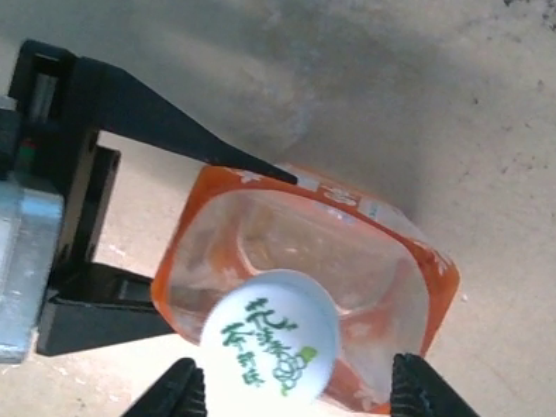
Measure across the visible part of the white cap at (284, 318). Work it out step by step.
Real span: about 2.7 cm
Edge pixels: (249, 386), (306, 276)
Span in pixels = sqrt((306 - 249)^2 + (386 - 276)^2) = 124 px
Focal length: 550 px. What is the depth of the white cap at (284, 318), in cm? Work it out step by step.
Distance from the camera = focal length * real span / span in pixels = 550 * 2.7 / 124 = 12.0 cm
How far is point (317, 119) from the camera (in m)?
0.322
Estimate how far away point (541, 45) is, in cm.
30.7
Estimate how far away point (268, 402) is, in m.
0.117
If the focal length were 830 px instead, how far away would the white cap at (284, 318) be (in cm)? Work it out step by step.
Distance from the camera = focal length * real span / span in pixels = 830 * 2.7 / 124 = 18.1 cm
